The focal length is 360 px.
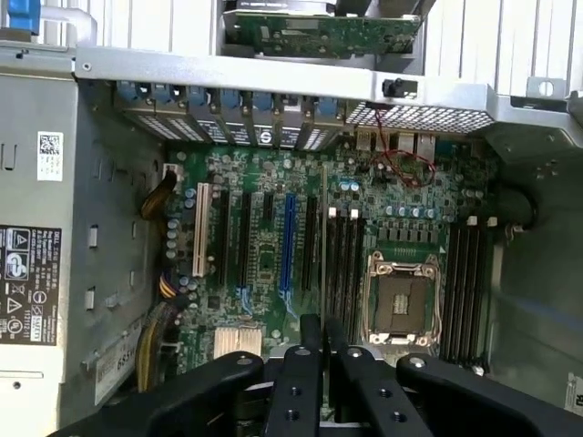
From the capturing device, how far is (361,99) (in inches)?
7.76

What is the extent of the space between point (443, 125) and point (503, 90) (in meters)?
0.181

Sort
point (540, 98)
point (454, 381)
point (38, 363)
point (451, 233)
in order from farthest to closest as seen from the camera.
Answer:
point (451, 233), point (540, 98), point (38, 363), point (454, 381)

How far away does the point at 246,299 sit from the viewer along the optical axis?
0.346 m

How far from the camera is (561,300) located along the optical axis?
283 millimetres

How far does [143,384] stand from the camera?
0.889ft

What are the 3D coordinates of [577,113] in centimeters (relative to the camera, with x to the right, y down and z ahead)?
(17.6, -6.7, 21.7)

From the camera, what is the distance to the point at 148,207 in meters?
0.276

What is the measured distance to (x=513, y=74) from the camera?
37.7cm

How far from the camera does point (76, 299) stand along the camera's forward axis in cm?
20.5

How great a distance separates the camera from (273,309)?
348 mm

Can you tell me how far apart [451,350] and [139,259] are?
312 mm

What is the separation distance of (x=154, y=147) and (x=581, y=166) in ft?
1.123

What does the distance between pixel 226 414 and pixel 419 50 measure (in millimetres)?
388

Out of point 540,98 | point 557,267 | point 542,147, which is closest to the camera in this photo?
point 540,98

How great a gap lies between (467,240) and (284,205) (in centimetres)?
18.6

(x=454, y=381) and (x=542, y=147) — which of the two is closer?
(x=454, y=381)

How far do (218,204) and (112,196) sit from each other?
11.2 cm

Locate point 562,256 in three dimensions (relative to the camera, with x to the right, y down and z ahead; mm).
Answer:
(217, 27, 283)

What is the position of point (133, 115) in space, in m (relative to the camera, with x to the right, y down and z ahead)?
(-0.108, -0.074, 0.245)

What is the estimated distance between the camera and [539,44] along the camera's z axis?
0.377 metres

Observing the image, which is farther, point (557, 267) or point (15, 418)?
point (557, 267)

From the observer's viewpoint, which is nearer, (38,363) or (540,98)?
(38,363)
